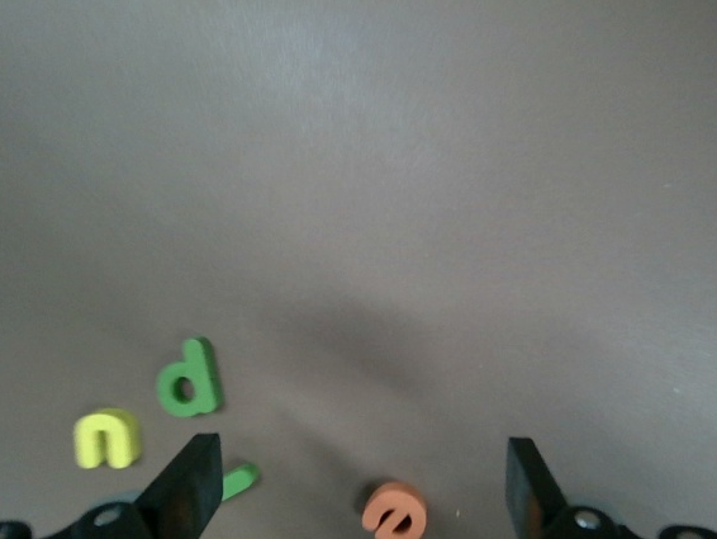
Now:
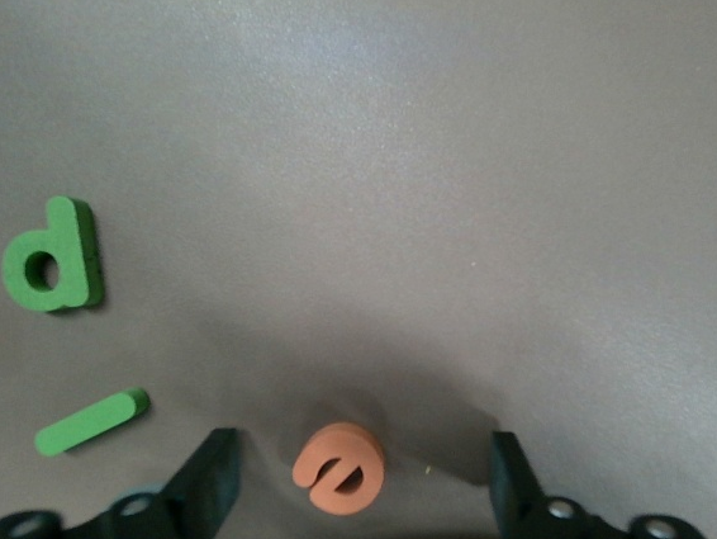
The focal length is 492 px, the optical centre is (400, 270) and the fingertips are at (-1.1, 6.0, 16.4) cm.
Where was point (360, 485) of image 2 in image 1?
[410, 527]
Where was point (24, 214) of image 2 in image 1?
[169, 353]
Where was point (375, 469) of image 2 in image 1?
[420, 516]
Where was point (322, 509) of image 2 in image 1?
out of view
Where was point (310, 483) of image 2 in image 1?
[375, 528]
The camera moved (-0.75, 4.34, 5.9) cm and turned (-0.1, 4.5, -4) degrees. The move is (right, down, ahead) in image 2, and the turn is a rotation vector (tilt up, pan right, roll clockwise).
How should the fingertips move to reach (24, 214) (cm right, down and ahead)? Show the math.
Same point in image 1: (169, 353)
Lens distortion: small
Corrected for the turn = (169, 353) rotated by (0.1, -4.5, 4) degrees = (114, 337)
Shift in y = 337 − 214 = 123 px
Pixels from centre = 337 − 270 = 67 px
Depth = (focal length × move down − pixels from centre × move ahead) ÷ shift = (492 × 4.34 − 67 × 5.9) ÷ 123 = (2135.28 − 395.3) ÷ 123 = 1739.98 ÷ 123 = 14.1 cm
Right of the camera = (x − centre x) × depth ÷ focal length = (24 − 400) × 14.1 ÷ 492 = -10.8 cm
Down from the camera = (y − centre y) × depth ÷ focal length = (214 − 270) × 14.1 ÷ 492 = -1.6 cm
Offset = (right, down, depth) − fingertips = (-10.8, -1.6, 14.1) − (-1.1, 6.0, 16.4) = (-9.7, -7.6, -2.3) cm
Between the fingers? no
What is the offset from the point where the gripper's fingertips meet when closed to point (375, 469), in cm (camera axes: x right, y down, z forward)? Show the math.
Same point in image 1: (420, 516)
Lens distortion: small
Corrected for the turn = (420, 516) rotated by (0.1, -4.5, 4) degrees = (364, 515)
Shift in y = 515 − 469 = 46 px
Pixels from centre = 515 − 270 = 245 px
Depth = (focal length × move down − pixels from centre × move ahead) ÷ shift = (492 × 4.34 − 245 × 5.9) ÷ 46 = (2135.28 − 1445.5) ÷ 46 = 689.78 ÷ 46 = 15.0 cm
Right of the camera = (x − centre x) × depth ÷ focal length = (375 − 400) × 15.0 ÷ 492 = -0.8 cm
Down from the camera = (y − centre y) × depth ÷ focal length = (469 − 270) × 15.0 ÷ 492 = 6.1 cm
Offset = (right, down, depth) − fingertips = (-0.8, 6.1, 15.0) − (-1.1, 6.0, 16.4) = (0.3, 0.1, -1.4) cm
Between the fingers? yes
